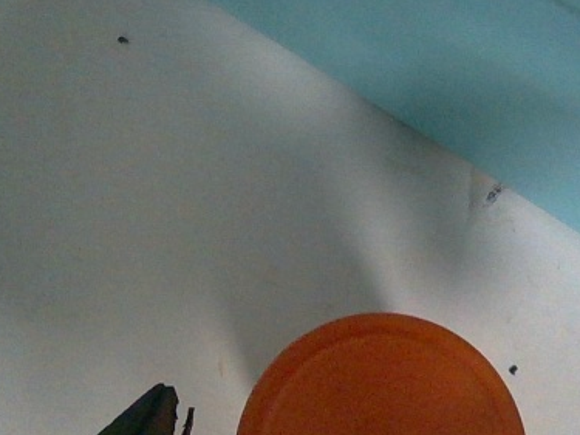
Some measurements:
**Which of these two is further from the camera: point (294, 143), point (368, 432)?
[A] point (294, 143)
[B] point (368, 432)**
[A] point (294, 143)

**How far would I have to move to get from point (368, 432) to point (64, 313) in a straight line?
[A] 12.3 cm
[B] 85.5 cm
[C] 44.8 cm
[D] 23.4 cm**
[A] 12.3 cm

**Is point (64, 313) more than 13 cm from where the picture was taken?
[A] Yes
[B] No**
[A] Yes

**the camera and point (457, 119) more than 8 cm apart?
[A] No
[B] Yes**
[B] Yes

**From the camera's point of view, which is nearer: point (319, 104) or point (378, 375)?
[A] point (378, 375)
[B] point (319, 104)**
[A] point (378, 375)

**Checking: how far is point (517, 352) from my camera right now?
[A] 17.6 cm
[B] 33.9 cm
[C] 9.1 cm
[D] 4.7 cm**
[A] 17.6 cm

**how far between point (294, 143) and point (319, 104)**
1.6 cm

